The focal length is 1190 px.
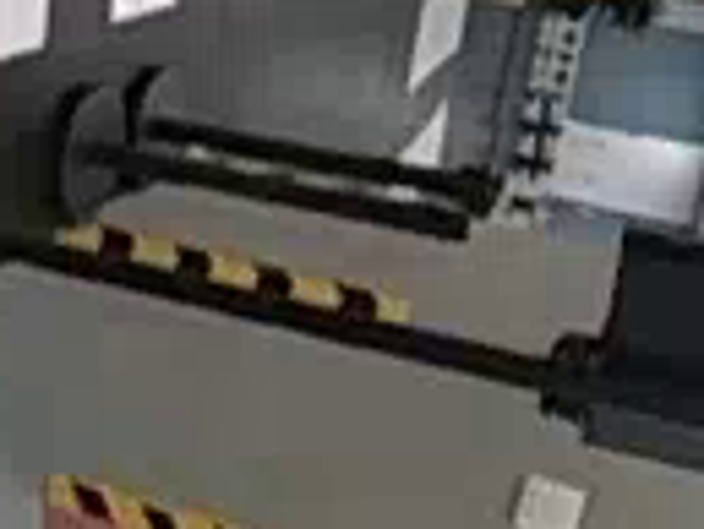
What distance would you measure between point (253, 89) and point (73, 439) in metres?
1.515

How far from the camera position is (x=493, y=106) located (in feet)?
34.956

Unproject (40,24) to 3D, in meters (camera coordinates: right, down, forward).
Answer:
(-0.639, -0.492, 2.334)

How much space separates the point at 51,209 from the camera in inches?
102.60

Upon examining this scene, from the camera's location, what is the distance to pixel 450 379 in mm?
2579

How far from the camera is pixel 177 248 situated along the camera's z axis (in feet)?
8.834

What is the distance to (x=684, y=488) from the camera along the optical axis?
252.0 cm

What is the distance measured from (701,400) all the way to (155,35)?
5.865 feet

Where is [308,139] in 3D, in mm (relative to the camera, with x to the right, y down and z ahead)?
(-190, -514, 4788)

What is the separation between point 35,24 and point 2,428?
0.911 meters

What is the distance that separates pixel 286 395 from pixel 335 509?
0.282 meters

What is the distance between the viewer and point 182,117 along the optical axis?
127.40 inches

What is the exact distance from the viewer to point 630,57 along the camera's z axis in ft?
38.544

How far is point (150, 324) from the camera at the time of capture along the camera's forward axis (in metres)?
2.723

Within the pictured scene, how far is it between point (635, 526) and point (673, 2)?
9.793 metres

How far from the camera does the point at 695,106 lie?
1174.7 centimetres

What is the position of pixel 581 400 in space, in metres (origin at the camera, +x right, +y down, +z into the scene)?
(0.307, 0.184, 1.698)
